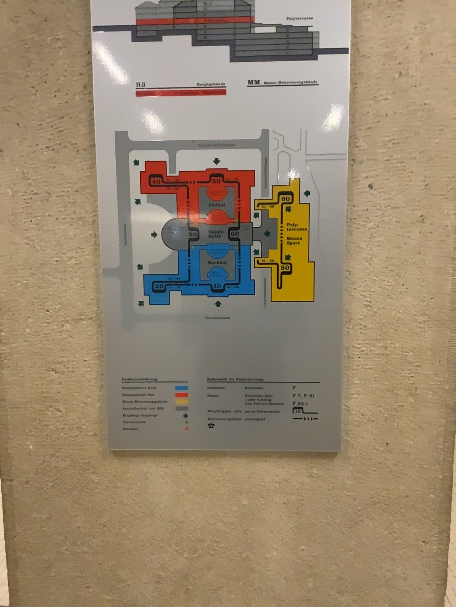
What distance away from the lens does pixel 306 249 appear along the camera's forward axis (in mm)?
865

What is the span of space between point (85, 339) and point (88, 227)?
0.66ft

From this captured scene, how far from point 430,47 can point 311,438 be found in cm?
69

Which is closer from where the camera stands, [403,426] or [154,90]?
[154,90]

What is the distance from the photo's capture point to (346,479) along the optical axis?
92 centimetres

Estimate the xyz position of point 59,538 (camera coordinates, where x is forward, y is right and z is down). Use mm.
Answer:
(962, -319, 460)

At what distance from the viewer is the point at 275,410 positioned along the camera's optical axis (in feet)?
2.95

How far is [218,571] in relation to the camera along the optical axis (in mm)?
956

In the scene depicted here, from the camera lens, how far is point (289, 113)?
2.76ft

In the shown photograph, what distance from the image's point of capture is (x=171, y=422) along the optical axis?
35.9 inches

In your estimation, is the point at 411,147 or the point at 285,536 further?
the point at 285,536

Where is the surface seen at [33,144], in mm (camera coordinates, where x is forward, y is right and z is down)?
(875, -335, -264)

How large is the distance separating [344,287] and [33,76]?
64 centimetres

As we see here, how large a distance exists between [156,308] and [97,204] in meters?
0.21

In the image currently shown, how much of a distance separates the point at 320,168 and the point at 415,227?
0.19m

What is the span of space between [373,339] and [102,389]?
49 centimetres

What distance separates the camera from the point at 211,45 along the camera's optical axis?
2.73 feet

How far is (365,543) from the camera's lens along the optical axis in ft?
3.07

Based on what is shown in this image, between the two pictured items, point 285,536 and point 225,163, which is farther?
point 285,536

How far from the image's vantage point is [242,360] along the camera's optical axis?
0.89 meters

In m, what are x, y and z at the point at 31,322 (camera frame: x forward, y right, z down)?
(0.92, -0.36, 0.05)
